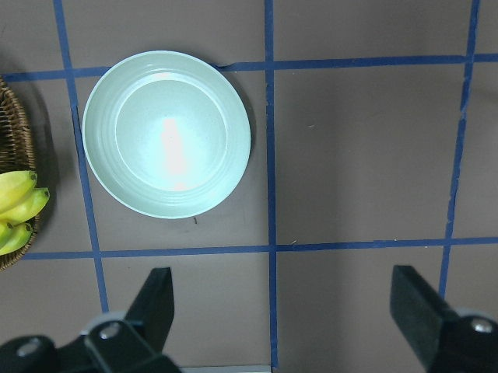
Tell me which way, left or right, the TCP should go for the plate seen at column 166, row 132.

left

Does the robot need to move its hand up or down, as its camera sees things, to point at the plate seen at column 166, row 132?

up

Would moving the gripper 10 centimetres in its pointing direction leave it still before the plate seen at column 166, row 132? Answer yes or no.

yes

